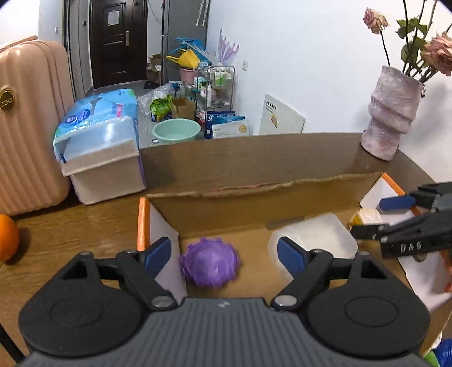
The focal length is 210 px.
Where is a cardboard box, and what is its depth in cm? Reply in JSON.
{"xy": [254, 203], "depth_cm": 21.8}
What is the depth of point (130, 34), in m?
2.856
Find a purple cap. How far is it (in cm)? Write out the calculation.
Location: (210, 265)
Edge pixels: (180, 263), (240, 262)
Size in the image = sqrt((240 - 180)**2 + (263 - 262)**2) = 60 px
Physical size ~ 5.7 cm
Distance from the camera = focal length * physical size / size in the image = 210 * 5.7 / 60 = 19.9 cm
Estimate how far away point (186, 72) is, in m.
2.121
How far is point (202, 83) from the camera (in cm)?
177.3
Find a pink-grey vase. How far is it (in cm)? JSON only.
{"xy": [391, 124], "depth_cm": 36.8}
